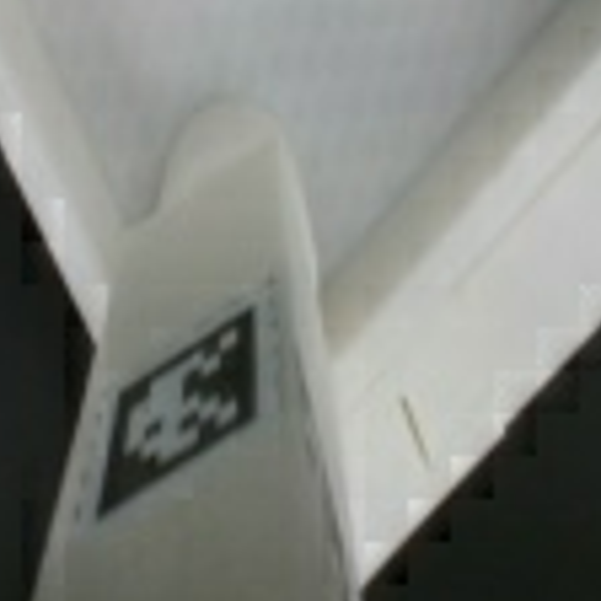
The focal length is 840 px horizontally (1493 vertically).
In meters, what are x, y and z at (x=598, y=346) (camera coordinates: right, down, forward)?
(0.071, 0.006, 0.205)

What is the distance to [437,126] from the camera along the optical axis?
189mm

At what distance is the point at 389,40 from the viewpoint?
185mm

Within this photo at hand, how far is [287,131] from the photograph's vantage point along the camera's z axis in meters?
0.187

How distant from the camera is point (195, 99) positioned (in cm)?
18.4

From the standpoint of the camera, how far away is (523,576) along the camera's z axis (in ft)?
0.706

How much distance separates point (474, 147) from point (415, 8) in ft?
0.071

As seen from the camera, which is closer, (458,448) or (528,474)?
(458,448)

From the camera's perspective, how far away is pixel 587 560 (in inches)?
8.50

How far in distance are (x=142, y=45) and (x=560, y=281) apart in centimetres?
9.2

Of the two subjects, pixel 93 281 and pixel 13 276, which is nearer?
pixel 93 281

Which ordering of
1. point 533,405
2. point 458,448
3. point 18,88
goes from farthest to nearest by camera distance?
point 533,405 → point 458,448 → point 18,88

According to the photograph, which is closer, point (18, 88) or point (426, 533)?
point (18, 88)

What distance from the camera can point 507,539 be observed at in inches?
8.37

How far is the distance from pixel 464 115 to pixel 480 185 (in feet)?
0.072

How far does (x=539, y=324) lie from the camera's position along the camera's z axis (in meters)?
0.174

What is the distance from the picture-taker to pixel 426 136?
0.190 metres

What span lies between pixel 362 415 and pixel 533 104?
0.050 metres

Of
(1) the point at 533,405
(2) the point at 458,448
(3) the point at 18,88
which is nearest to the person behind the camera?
(3) the point at 18,88

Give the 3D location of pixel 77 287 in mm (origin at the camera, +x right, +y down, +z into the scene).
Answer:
(-43, -1, 161)

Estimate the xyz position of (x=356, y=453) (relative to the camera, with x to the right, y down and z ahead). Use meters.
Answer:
(0.012, 0.018, 0.176)
